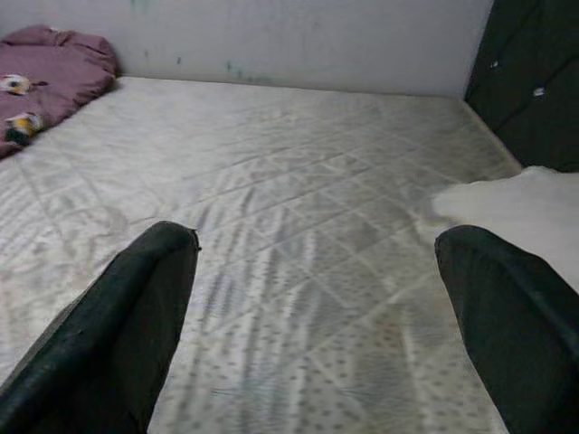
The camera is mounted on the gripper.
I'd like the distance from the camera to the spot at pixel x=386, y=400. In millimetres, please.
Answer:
The camera is 426 mm from the spot at pixel x=386, y=400.
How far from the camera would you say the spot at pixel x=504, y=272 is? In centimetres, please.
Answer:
7.5 cm from the camera.
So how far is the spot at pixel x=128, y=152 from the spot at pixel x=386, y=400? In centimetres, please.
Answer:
My estimate is 76.9 cm.
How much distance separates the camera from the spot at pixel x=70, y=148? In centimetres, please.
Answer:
It's 88.8 cm away.
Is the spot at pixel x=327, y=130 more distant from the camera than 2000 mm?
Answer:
Nope
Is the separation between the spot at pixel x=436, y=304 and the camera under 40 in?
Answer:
Yep
